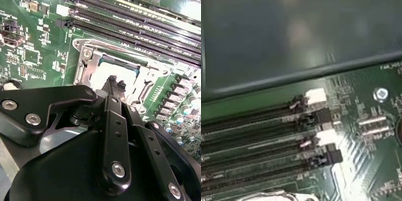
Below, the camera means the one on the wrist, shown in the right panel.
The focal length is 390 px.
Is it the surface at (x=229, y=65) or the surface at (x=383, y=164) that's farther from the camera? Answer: The surface at (x=383, y=164) is deeper.
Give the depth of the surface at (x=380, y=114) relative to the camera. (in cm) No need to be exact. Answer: About 22 cm.
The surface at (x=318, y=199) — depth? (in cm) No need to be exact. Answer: The camera is 20 cm from the surface at (x=318, y=199).
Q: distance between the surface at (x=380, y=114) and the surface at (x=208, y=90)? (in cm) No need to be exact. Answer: 9 cm
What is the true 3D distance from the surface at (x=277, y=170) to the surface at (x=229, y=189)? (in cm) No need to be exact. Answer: Approximately 3 cm.
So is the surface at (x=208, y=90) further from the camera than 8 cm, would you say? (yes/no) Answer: Yes
